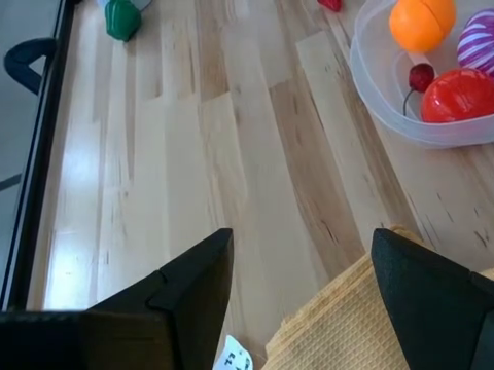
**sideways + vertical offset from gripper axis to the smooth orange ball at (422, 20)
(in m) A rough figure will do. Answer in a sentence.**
Aligning the claw with the smooth orange ball at (422, 20) in gripper coordinates takes 0.11 m right and 0.09 m up.

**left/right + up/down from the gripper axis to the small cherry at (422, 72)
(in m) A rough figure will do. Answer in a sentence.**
Aligning the claw with the small cherry at (422, 72) in gripper coordinates takes 0.11 m right and 0.05 m up.

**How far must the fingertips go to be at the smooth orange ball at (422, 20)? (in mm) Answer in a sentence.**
Right now, the smooth orange ball at (422, 20) is 258 mm from the gripper tips.

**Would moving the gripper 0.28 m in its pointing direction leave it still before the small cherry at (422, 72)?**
no

